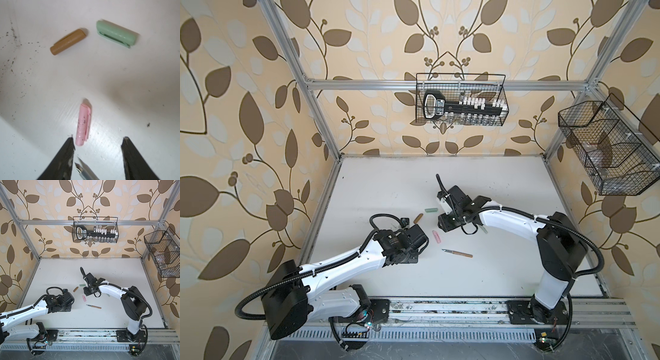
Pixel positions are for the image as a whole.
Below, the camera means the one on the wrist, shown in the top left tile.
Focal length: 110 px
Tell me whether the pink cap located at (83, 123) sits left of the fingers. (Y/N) Y.
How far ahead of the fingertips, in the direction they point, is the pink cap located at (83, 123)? 5.9 centimetres.
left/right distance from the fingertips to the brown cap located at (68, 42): Left: 4.1 centimetres.
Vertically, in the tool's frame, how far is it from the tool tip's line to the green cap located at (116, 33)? Up: 7.7 centimetres.
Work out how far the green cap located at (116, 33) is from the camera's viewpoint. 14.4 centimetres.
